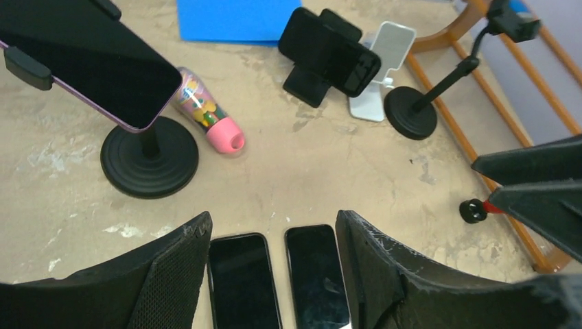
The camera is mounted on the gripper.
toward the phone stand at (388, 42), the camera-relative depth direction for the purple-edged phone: farther
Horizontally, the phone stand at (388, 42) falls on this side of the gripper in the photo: right
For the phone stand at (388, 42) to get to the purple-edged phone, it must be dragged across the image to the left.
